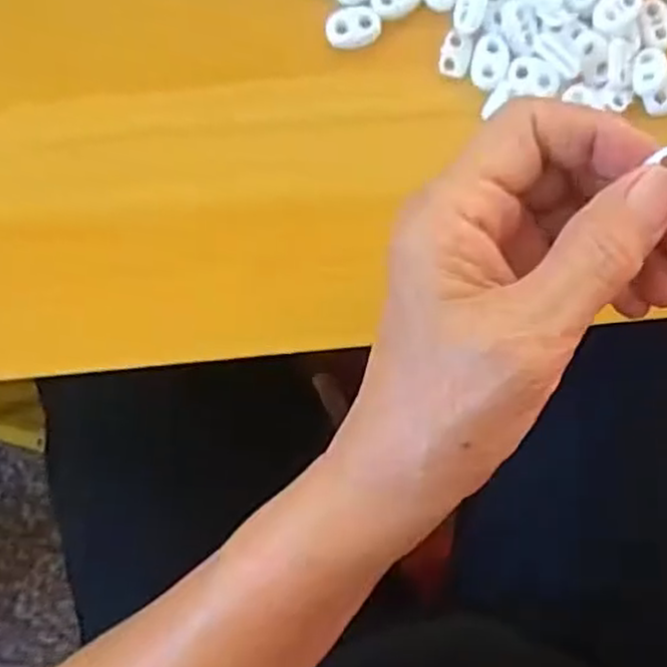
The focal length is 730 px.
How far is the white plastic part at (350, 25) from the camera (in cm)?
30.2
